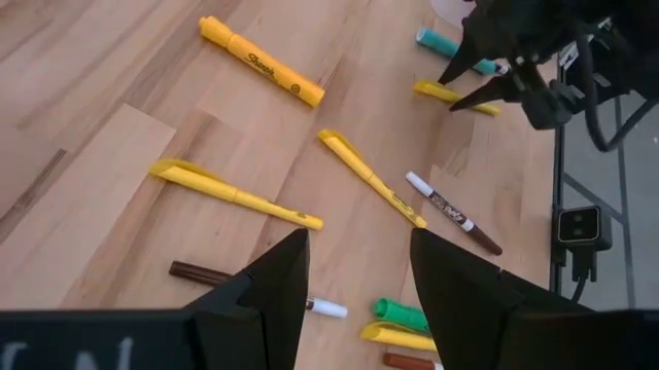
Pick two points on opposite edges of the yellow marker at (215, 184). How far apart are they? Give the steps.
Real size ≈ 13.4 cm
Edge pixels: (156, 163), (322, 223)
Size in pixels = √((322 - 156)² + (223 - 163)²) = 177 px
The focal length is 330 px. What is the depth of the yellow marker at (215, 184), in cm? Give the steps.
Distance = focal length · real size / size in pixels = 330 · 13.4 / 177 = 25.0 cm
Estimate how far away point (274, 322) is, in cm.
6.5
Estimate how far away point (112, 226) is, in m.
0.22
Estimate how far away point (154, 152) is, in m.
0.25
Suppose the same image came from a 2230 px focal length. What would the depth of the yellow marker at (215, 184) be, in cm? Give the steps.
Distance = focal length · real size / size in pixels = 2230 · 13.4 / 177 = 168.8 cm
